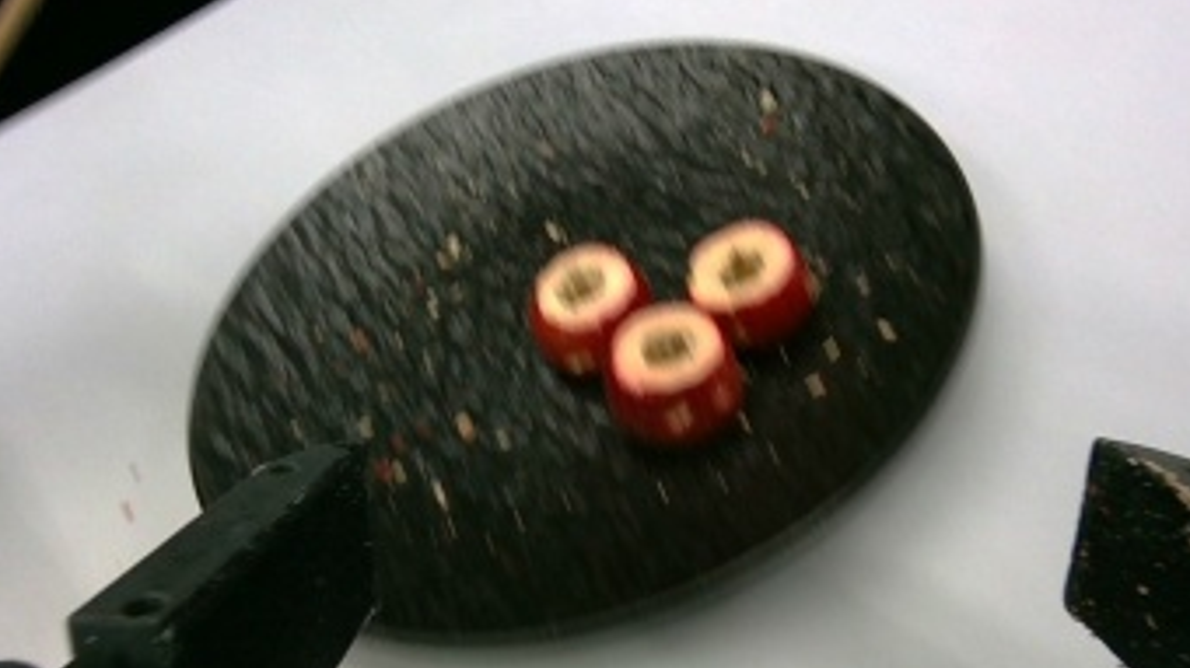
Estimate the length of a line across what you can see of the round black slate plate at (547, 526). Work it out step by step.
Actual size ~ 19.9 cm
Edge pixels: (202, 491), (965, 186)
Apparent size = sqrt((965 - 202)**2 + (491 - 186)**2) = 822 px
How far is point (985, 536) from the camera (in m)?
0.155
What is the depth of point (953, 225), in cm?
17.5
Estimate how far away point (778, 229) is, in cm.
20.1
